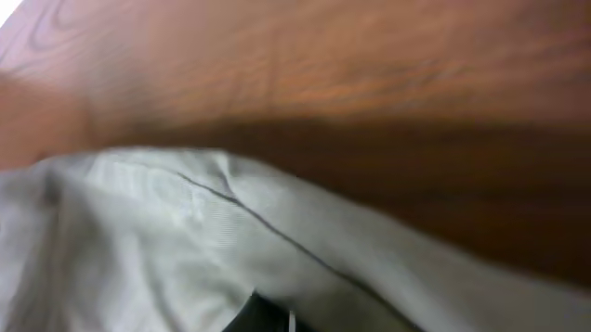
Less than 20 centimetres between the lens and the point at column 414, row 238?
yep
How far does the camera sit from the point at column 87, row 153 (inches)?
~8.7 inches
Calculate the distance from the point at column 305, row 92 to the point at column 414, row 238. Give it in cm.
~6.5 centimetres
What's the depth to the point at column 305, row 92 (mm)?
~116 millimetres
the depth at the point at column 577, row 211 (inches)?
~2.6 inches
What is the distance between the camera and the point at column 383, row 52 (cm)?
~9.9 centimetres
